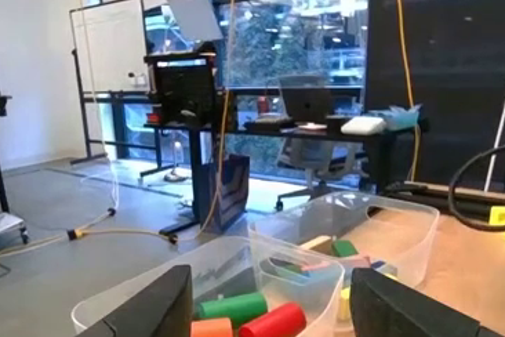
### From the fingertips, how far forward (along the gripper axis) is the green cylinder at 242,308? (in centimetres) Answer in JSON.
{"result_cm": 25.9}

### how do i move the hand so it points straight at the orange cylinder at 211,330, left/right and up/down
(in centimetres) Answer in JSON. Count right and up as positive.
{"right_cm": -1.8, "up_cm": -16.9}

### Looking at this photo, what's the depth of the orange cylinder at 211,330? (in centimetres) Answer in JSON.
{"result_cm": 37.9}

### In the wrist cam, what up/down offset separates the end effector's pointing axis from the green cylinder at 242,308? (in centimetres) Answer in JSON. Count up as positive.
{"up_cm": -16.7}

